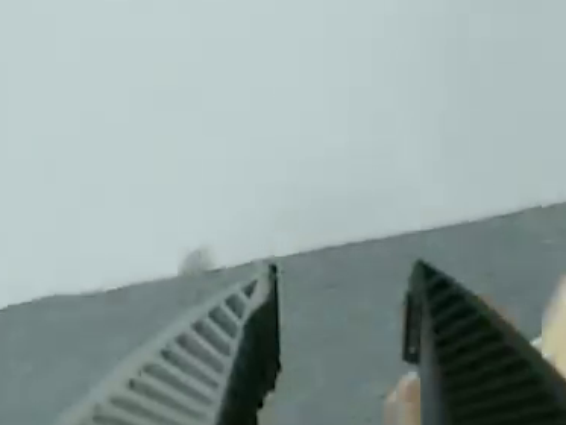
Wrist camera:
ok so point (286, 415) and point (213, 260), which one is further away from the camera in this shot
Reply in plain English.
Between point (286, 415) and point (213, 260), the object deeper in the scene is point (213, 260).
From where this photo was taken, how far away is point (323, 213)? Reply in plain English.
Relative to the camera, point (323, 213) sits at a depth of 0.565 metres.
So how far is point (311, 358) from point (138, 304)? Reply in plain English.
A straight line from point (311, 358) to point (138, 304) would be 0.137 metres long.
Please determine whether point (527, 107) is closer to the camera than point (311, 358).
no
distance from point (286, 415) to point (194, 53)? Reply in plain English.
A straight line from point (286, 415) to point (194, 53) would be 0.241 metres long.
